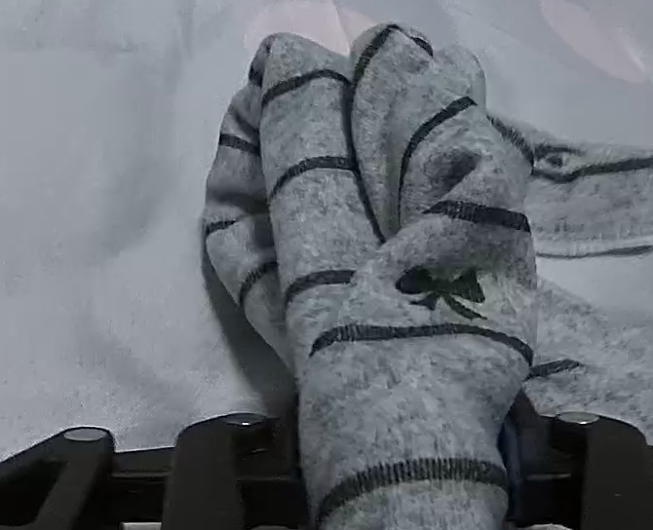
### Tell me if the surface at <588, 91> is nearer to the camera than 18 centimetres.
1: Yes 2: No
2

### quick check: the surface at <473, 207> or the surface at <365, 392> closer to cam?
1: the surface at <473, 207> 2: the surface at <365, 392>
2

### Distance from the surface at <616, 443> to the surface at <431, 355>?
1: 4.6 centimetres 2: 3.3 centimetres
2

### Ranking the surface at <89, 473> and the surface at <431, 355> by distance from the camera, which comes out farther?
1: the surface at <89, 473> 2: the surface at <431, 355>
2

### How far away does the surface at <524, 479> sit from the point where this was shot?
1: 5.4 centimetres 2: 9.6 centimetres 3: 3.0 centimetres
2

### Straight-line distance, the surface at <365, 392> to the surface at <89, 473>?
1: 19.3 centimetres 2: 2.0 centimetres 3: 9.1 centimetres 4: 4.3 centimetres
4

